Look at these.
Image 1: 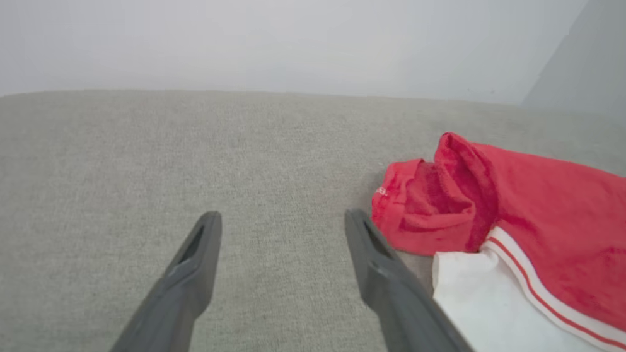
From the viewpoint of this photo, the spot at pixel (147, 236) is 202 mm away.
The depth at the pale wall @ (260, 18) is 475 mm.
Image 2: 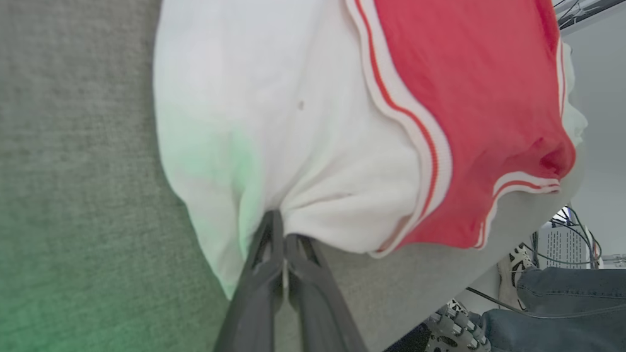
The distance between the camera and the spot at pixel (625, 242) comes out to 1207 mm.
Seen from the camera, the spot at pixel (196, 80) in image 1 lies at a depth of 508 mm.
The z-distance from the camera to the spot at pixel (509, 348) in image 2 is 592 mm.
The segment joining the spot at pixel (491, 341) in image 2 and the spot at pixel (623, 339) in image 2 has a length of 197 mm.
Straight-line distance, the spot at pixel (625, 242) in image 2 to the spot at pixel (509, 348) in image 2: 1019 mm.
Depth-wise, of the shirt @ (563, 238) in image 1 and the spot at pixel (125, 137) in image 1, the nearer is the shirt @ (563, 238) in image 1.
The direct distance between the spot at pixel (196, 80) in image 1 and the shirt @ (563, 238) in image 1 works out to 511 mm.
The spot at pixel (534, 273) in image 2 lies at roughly 909 mm from the camera.
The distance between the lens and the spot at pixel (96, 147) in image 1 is 263 mm.
